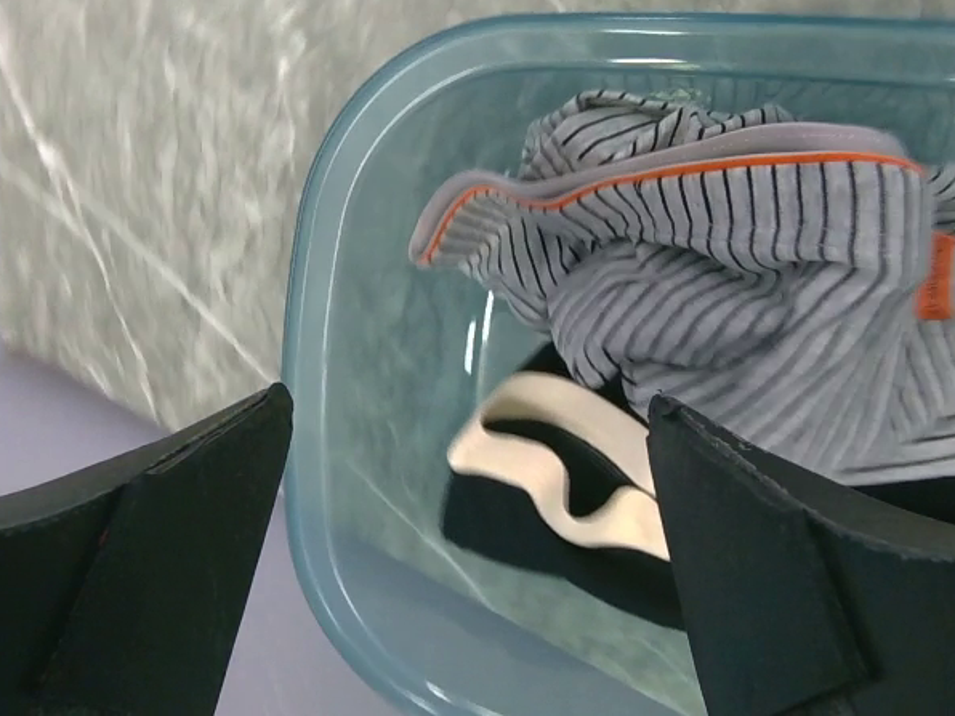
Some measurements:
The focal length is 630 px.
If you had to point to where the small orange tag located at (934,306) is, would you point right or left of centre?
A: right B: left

A

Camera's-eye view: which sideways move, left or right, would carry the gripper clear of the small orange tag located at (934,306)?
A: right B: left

B

